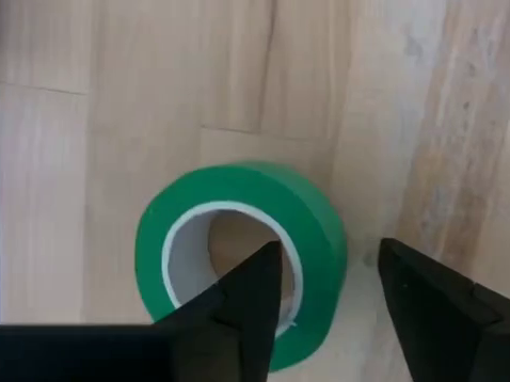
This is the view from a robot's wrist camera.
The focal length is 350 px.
To be in line with the green tape roll, the fingertips should slide 20 millimeters to the left.
The distance between the camera and the green tape roll comes out to 82 millimeters.
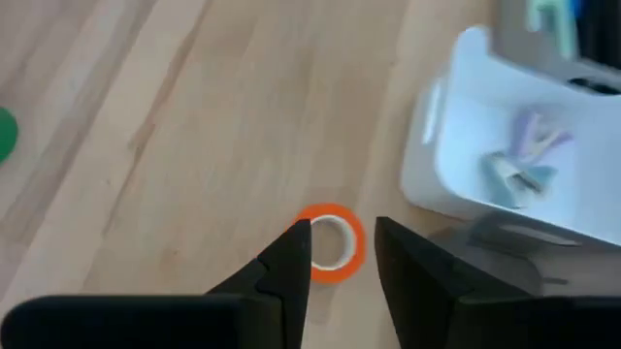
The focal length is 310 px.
To be in line with the green tape roll @ (10, 130), the fingertips should slide 245 millimeters to the left.
The distance between the camera and the green tape roll @ (10, 130) comes out to 241 millimeters.
